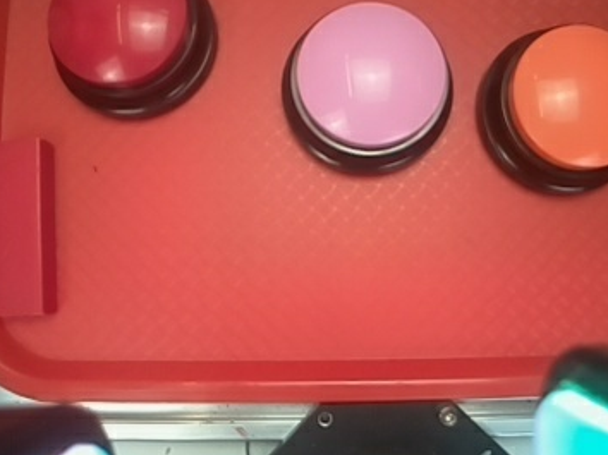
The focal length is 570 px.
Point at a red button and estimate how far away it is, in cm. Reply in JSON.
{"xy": [122, 16], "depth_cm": 26.3}
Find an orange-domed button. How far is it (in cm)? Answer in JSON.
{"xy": [583, 98], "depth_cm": 26.3}
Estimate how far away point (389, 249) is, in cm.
29.1
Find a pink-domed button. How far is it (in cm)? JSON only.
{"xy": [370, 76], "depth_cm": 26.4}
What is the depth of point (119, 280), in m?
0.29
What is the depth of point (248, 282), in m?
0.29
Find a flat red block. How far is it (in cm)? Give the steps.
Pixel: (21, 229)
Edges: (22, 139), (22, 316)
Size in pixels = 316 - 139 = 177 px
Physical size: about 8.9 cm
Distance from the camera = focal length * physical size / size in pixels = 570 * 8.9 / 177 = 28.7 cm
